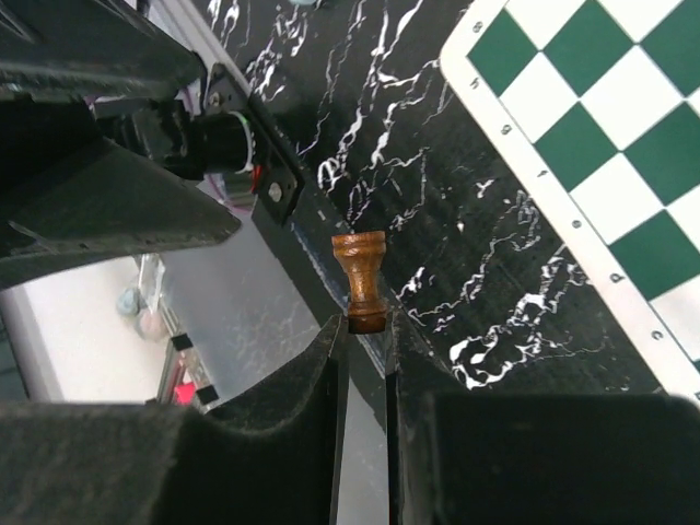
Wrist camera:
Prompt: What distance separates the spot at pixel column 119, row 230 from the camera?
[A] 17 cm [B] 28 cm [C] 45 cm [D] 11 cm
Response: [A] 17 cm

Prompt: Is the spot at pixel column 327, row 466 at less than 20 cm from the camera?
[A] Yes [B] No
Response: [A] Yes

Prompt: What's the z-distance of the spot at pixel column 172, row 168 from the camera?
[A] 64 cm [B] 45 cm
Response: [B] 45 cm

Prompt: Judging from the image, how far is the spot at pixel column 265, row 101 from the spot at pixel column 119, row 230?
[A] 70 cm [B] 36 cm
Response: [B] 36 cm

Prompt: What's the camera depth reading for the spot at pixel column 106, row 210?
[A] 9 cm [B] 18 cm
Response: [B] 18 cm

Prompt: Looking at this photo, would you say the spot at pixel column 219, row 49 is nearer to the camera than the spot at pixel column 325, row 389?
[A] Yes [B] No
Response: [B] No

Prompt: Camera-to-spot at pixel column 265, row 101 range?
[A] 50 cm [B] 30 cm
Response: [A] 50 cm

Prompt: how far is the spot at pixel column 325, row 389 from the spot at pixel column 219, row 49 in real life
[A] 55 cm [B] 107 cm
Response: [A] 55 cm

